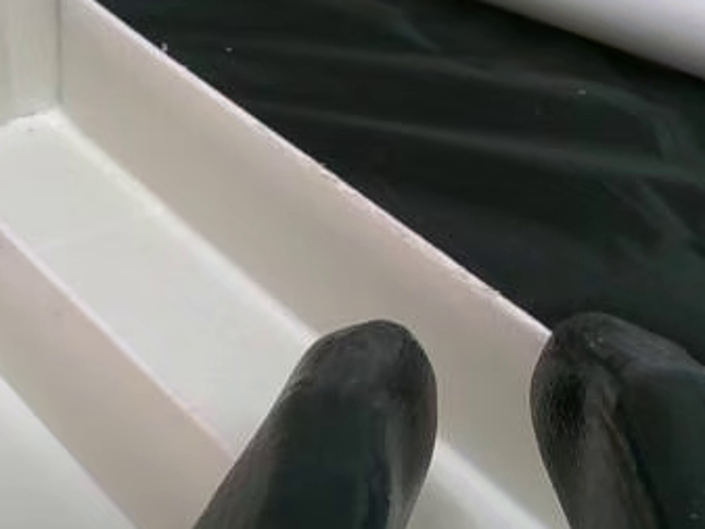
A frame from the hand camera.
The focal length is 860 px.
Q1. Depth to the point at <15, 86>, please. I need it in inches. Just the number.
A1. 8.6

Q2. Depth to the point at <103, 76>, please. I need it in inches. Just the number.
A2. 8.3

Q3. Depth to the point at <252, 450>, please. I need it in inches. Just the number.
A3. 2.9

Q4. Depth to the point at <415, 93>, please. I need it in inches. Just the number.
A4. 11.0

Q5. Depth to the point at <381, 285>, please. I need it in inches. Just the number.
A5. 6.1

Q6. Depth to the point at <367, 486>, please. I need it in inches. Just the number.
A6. 2.5

